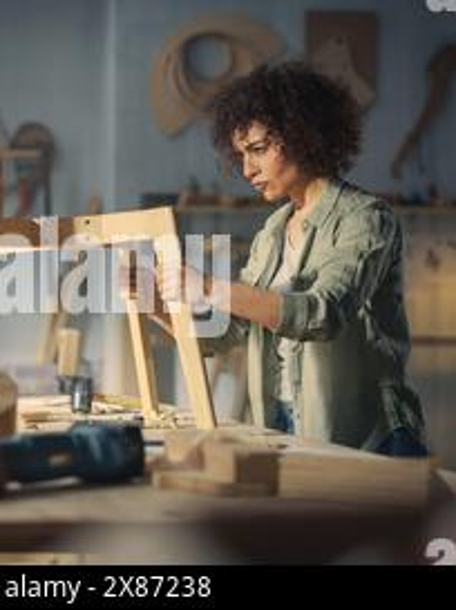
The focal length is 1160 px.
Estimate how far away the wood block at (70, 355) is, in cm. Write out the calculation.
Edges: (69, 327), (69, 376)
Real span ≈ 19.3 cm
Apparent span = 376 − 327 = 49 px
Depth = focal length × real span ÷ apparent span = 1160 × 19.3 ÷ 49 = 456.9 cm
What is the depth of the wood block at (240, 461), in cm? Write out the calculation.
Edges: (203, 464), (279, 464)
Real span ≈ 9.6 cm
Apparent span = 279 − 203 = 76 px
Depth = focal length × real span ÷ apparent span = 1160 × 9.6 ÷ 76 = 146.5 cm
